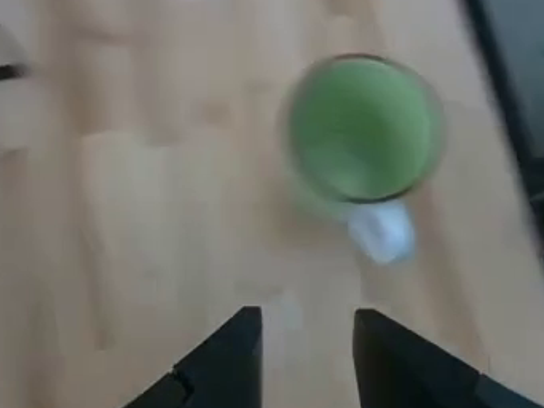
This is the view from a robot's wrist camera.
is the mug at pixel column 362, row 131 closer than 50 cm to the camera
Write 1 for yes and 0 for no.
1
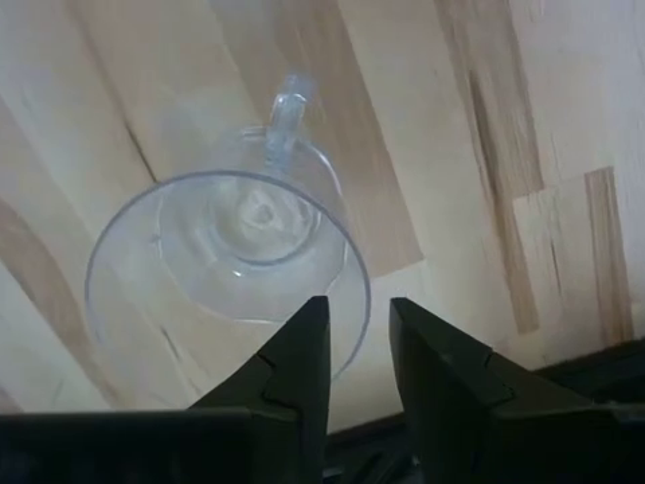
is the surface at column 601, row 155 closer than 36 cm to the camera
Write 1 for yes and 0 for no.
1
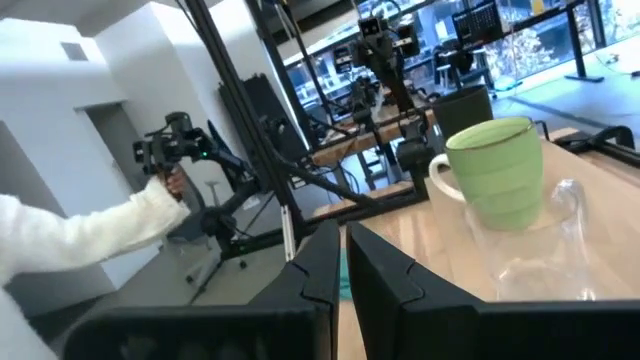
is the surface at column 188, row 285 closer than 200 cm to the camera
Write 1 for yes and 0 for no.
0
